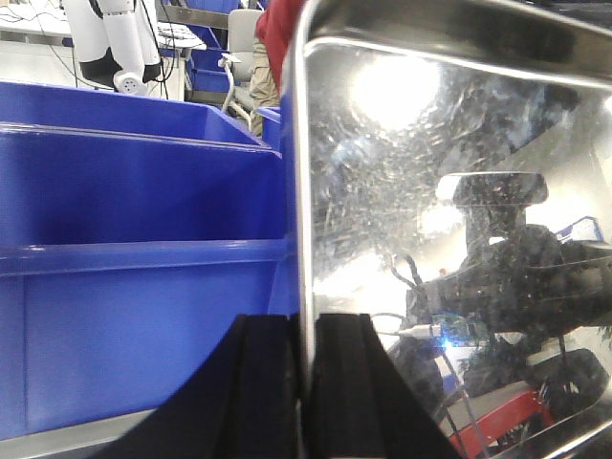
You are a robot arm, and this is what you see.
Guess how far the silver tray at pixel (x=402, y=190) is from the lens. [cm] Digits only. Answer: 18.9
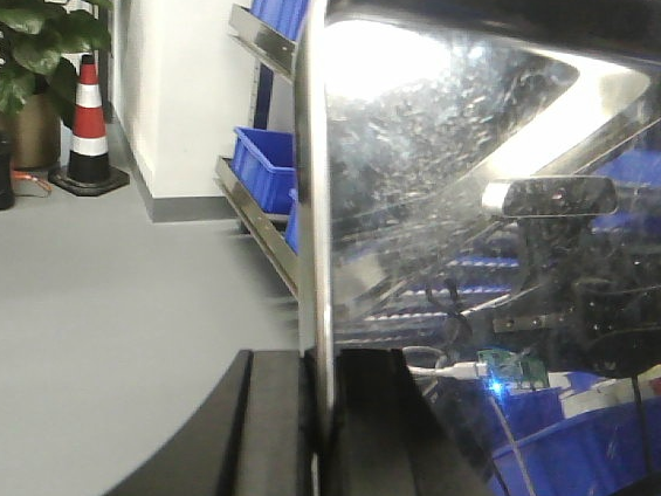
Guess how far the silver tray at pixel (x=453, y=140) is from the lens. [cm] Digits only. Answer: 18.3
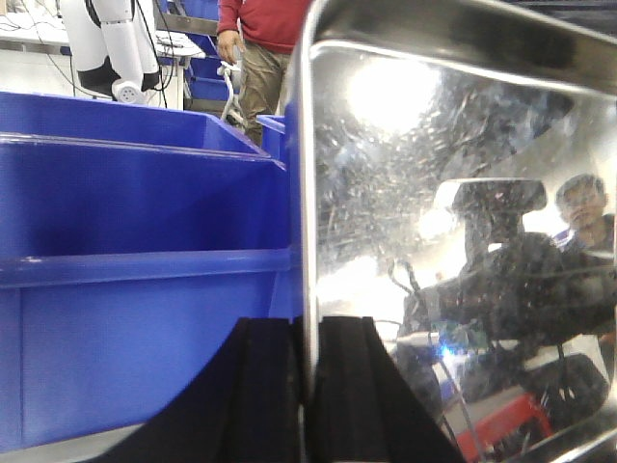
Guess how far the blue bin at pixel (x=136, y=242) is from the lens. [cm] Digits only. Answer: 64.6
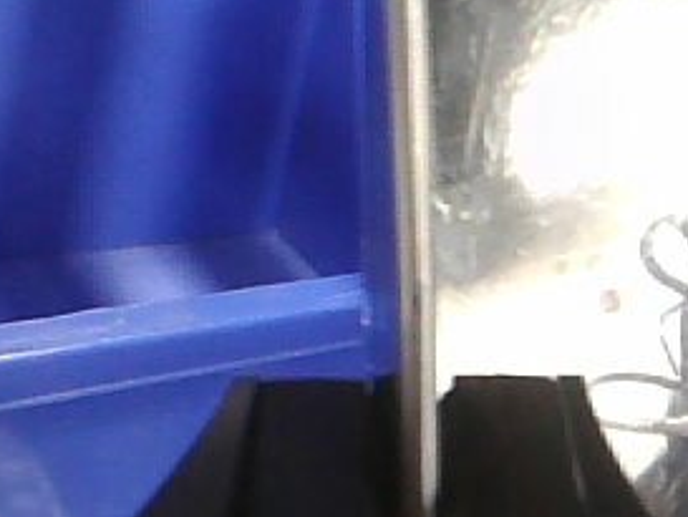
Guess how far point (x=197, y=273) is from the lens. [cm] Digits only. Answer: 66.1
